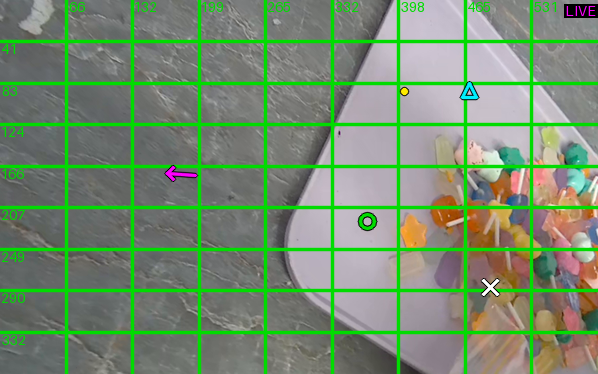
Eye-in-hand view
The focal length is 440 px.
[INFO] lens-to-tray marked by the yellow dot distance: 31.8 centimeters
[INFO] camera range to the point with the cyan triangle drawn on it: 35.4 centimeters
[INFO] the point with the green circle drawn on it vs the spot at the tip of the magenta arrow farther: the point with the green circle drawn on it
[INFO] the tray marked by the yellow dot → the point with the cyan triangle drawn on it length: 7.2 centimeters
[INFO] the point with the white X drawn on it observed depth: 29.1 centimeters
